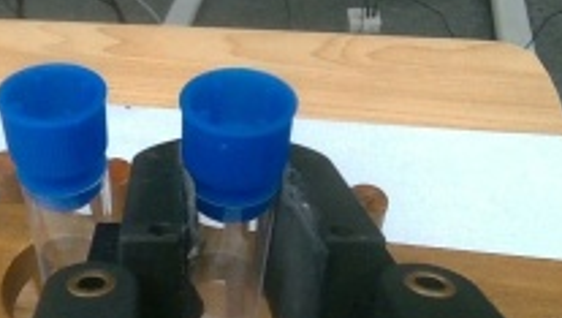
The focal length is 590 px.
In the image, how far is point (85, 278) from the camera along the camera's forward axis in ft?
0.218

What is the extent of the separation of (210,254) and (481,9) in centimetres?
152.7

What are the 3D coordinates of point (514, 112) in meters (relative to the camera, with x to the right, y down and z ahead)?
(0.108, -0.022, 0.307)

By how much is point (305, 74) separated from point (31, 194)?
253 mm

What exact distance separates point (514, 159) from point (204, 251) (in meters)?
0.202

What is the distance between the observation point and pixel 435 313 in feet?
0.223

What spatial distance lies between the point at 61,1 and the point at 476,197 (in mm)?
1495

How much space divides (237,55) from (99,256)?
0.265 metres

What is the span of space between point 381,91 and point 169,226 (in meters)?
0.254

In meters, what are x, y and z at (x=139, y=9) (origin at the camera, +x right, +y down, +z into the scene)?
(-0.364, -0.385, 1.484)

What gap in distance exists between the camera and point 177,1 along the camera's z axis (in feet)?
4.779

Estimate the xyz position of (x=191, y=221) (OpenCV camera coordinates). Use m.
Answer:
(-0.012, 0.008, 0.079)

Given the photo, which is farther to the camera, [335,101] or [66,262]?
[335,101]

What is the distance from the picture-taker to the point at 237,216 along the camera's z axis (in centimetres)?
8.2

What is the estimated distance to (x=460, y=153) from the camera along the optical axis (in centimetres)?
25.9

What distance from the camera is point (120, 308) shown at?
0.062m

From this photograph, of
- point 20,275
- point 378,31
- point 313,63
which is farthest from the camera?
point 378,31

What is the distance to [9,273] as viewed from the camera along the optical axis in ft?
0.350

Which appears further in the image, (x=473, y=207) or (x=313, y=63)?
(x=313, y=63)

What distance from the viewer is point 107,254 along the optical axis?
0.259 feet

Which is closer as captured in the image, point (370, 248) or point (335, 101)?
point (370, 248)

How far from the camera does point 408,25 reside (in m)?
1.440

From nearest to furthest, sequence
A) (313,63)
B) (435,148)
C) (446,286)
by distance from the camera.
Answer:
(446,286) → (435,148) → (313,63)
